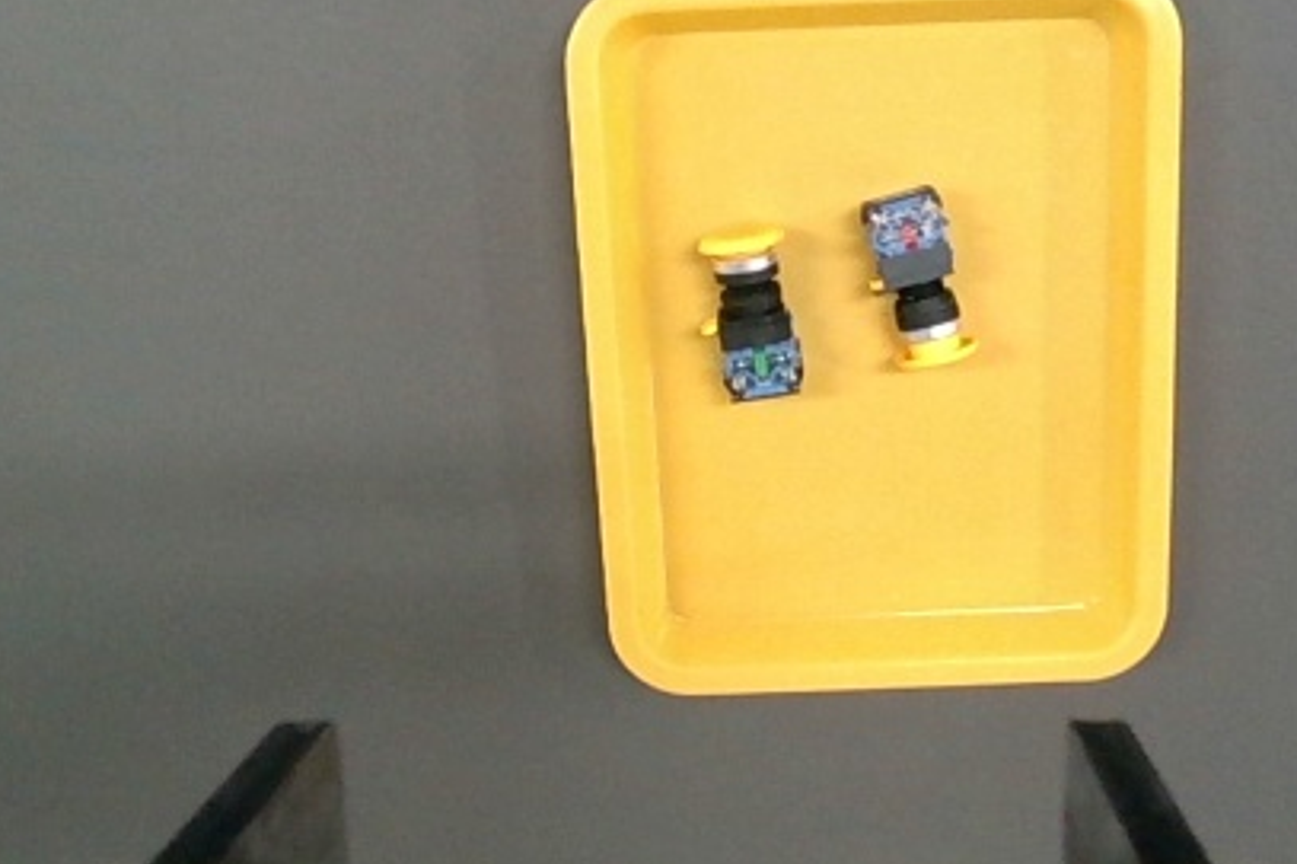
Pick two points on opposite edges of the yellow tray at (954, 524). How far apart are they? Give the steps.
True size ≈ 26.5 cm
Opposite edges: (586, 337), (1175, 317)
Apparent size = sqrt((1175 - 586)^2 + (337 - 317)^2) = 589 px
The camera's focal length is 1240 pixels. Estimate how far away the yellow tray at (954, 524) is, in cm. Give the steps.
Distance = focal length * true size / apparent size = 1240 * 26.5 / 589 = 55.8 cm
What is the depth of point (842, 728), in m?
0.63
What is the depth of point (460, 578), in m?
0.61
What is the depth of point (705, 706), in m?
0.63
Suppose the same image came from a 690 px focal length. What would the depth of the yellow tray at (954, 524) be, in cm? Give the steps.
Distance = focal length * true size / apparent size = 690 * 26.5 / 589 = 31.0 cm
